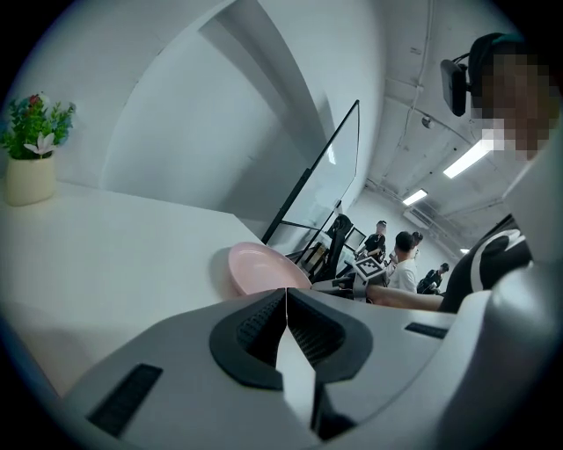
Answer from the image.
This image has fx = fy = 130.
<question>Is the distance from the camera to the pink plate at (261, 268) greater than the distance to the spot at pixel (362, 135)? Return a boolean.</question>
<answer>False</answer>
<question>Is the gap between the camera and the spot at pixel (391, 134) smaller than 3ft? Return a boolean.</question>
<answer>False</answer>
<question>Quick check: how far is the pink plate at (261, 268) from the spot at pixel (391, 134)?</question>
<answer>11ft</answer>
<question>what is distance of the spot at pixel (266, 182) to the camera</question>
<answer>3ft</answer>
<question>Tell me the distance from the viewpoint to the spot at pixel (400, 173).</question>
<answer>10ft</answer>
